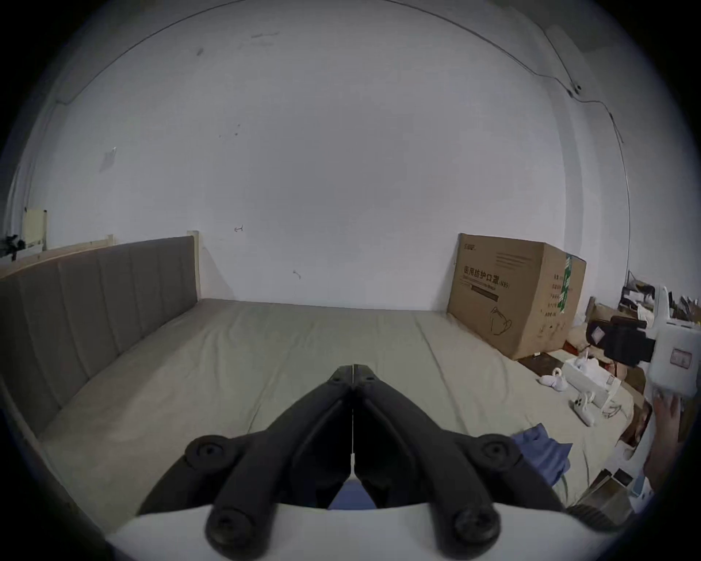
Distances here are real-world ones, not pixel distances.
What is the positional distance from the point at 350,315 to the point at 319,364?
1.467 feet

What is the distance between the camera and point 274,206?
38.64 inches

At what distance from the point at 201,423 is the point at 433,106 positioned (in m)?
1.736

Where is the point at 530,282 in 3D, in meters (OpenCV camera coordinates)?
(0.721, 0.005, 0.630)

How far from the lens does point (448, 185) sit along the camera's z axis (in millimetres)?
1059

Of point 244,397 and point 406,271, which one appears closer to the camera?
point 244,397

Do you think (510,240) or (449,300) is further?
(449,300)

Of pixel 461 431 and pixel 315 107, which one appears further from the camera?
pixel 315 107

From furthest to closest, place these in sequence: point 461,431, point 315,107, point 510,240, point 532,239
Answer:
point 532,239 → point 315,107 → point 510,240 → point 461,431

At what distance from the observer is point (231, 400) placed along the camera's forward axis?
15.43 inches

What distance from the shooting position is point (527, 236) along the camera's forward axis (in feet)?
3.876

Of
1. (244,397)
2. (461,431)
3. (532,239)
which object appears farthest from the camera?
(532,239)

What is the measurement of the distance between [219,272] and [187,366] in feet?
2.248

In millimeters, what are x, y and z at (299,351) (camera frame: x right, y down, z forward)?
(-173, 236, 661)

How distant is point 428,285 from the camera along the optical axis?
119.4 centimetres

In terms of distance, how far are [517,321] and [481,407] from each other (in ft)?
1.504

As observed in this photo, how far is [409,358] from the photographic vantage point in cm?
67.7

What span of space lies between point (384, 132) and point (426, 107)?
367mm

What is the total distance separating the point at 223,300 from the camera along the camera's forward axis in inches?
40.42

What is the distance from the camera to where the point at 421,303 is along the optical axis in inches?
47.81

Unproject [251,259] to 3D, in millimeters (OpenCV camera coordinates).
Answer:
(-533, -116, 1028)

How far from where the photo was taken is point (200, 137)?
80.7cm

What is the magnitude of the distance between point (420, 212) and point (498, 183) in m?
0.675
